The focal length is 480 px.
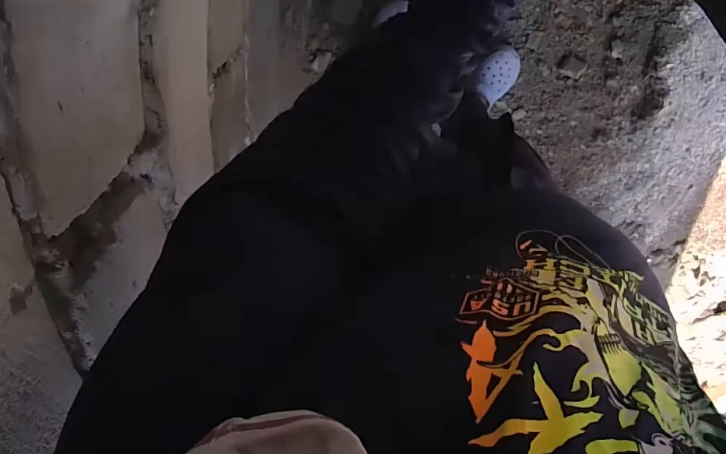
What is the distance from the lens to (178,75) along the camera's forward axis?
496 millimetres

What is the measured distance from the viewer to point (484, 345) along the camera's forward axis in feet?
0.688

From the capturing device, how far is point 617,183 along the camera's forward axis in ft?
4.203

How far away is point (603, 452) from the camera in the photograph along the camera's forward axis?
149 mm

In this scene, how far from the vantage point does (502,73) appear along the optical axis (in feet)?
3.895

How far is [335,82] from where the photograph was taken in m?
0.318

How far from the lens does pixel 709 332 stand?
76.72 inches

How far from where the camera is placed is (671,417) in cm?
17.6
